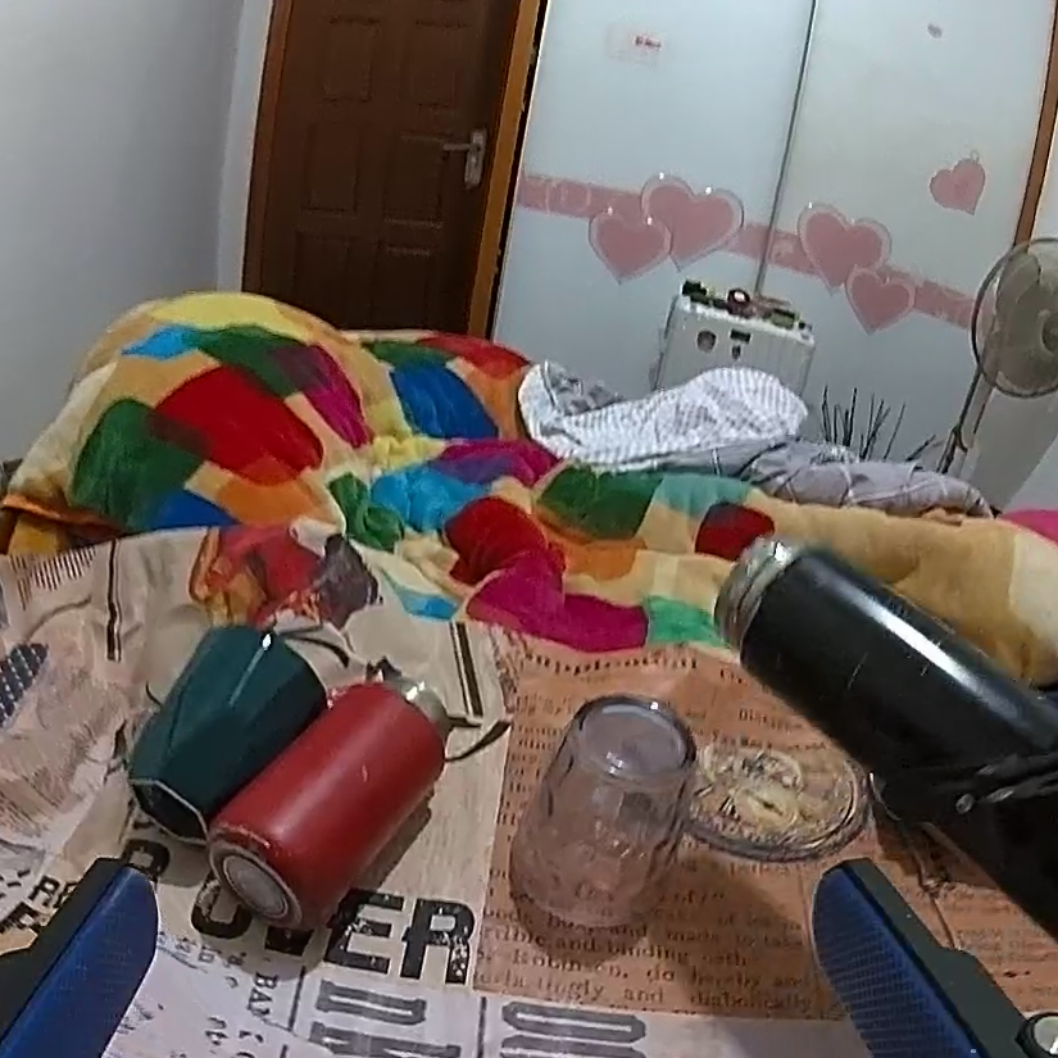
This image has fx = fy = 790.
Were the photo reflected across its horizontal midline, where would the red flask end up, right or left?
left

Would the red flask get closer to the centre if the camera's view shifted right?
no

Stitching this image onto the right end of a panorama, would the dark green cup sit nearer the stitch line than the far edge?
yes

